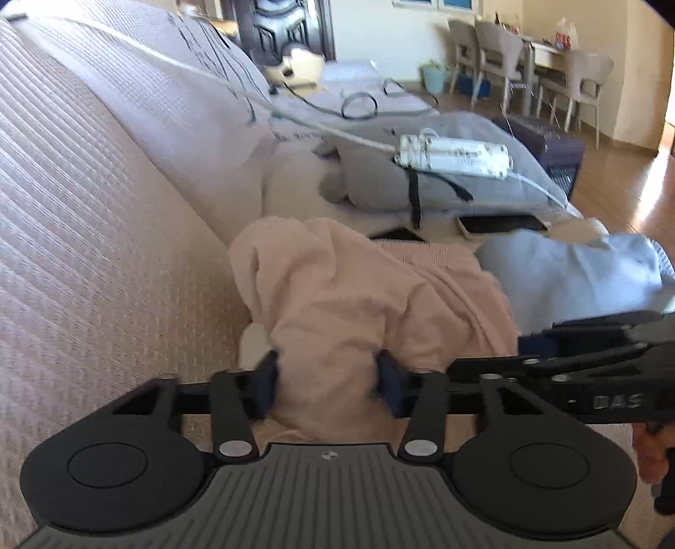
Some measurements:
<question>Of the spot at (409, 61) and the spot at (168, 322), which has the smaller depth? Answer in a sentence.</question>
<answer>Between the spot at (409, 61) and the spot at (168, 322), the lens is nearest to the spot at (168, 322).</answer>
<question>Of the spot at (245, 33) and the spot at (519, 119), which has the smaller depth? Answer in a sentence.</question>
<answer>Between the spot at (245, 33) and the spot at (519, 119), the lens is nearest to the spot at (519, 119).</answer>
<question>Of the spot at (454, 41) and the spot at (290, 245), which has the smaller depth? Answer in a sentence.</question>
<answer>Between the spot at (454, 41) and the spot at (290, 245), the lens is nearest to the spot at (290, 245).</answer>
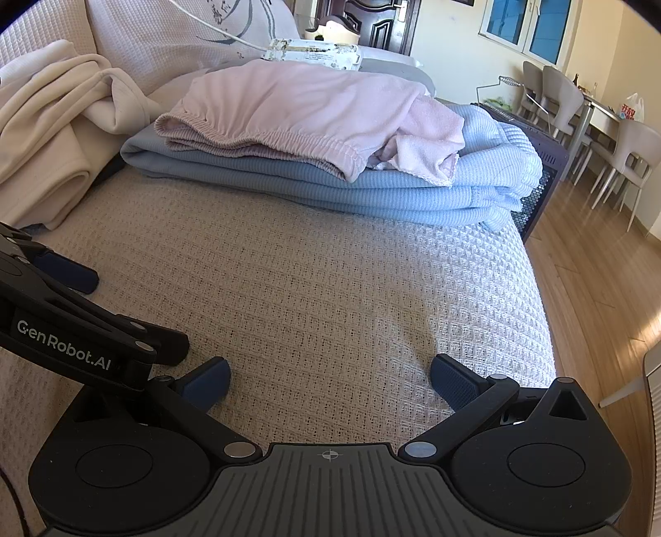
<question>Of the spot at (336, 120) and the spot at (472, 70), which has the smaller depth? Answer in a sentence.</question>
<answer>Between the spot at (336, 120) and the spot at (472, 70), the lens is nearest to the spot at (336, 120).</answer>
<question>Of the spot at (274, 420) and the spot at (204, 263), which has the smaller depth? Answer in a sentence.</question>
<answer>Between the spot at (274, 420) and the spot at (204, 263), the lens is nearest to the spot at (274, 420).</answer>
<question>Of the spot at (344, 222) and the spot at (558, 324), which has the smaller depth? Answer in a sentence.</question>
<answer>Between the spot at (344, 222) and the spot at (558, 324), the lens is nearest to the spot at (344, 222).</answer>
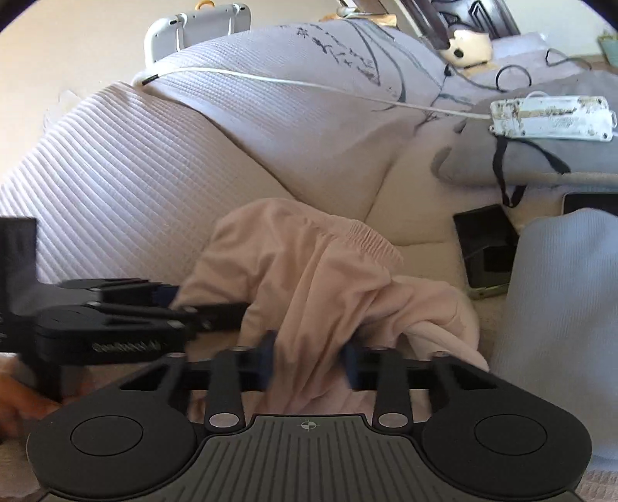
<question>Of the spot at (457, 47) and the spot at (276, 142), which has the smaller depth? Answer in a sentence.</question>
<answer>Between the spot at (457, 47) and the spot at (276, 142), the lens is nearest to the spot at (276, 142).</answer>
<question>Of the spot at (358, 67) and the spot at (474, 203), which has the smaller depth? Answer in a sentence.</question>
<answer>Between the spot at (358, 67) and the spot at (474, 203), the lens is nearest to the spot at (474, 203).</answer>
<question>Of the spot at (432, 98) and the spot at (490, 184), which has the smaller depth? Answer in a sentence.</question>
<answer>Between the spot at (432, 98) and the spot at (490, 184), the lens is nearest to the spot at (490, 184).</answer>
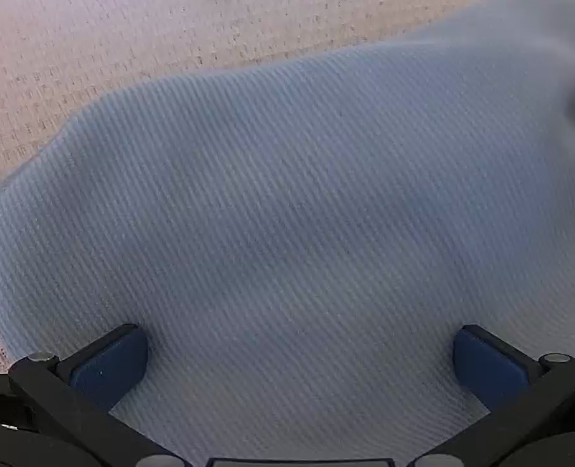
<question>Of the spot at (14, 6) and the spot at (238, 152), which has the smaller depth? Answer in a sentence.</question>
<answer>Between the spot at (14, 6) and the spot at (238, 152), the lens is nearest to the spot at (238, 152).</answer>
<question>Of the spot at (63, 32) and the spot at (391, 333), which has the smaller depth? Answer in a sentence.</question>
<answer>Between the spot at (63, 32) and the spot at (391, 333), the lens is nearest to the spot at (391, 333).</answer>
<question>Of the spot at (481, 448) and the spot at (301, 33), which has the smaller depth? Answer in a sentence.</question>
<answer>Between the spot at (481, 448) and the spot at (301, 33), the lens is nearest to the spot at (481, 448).</answer>
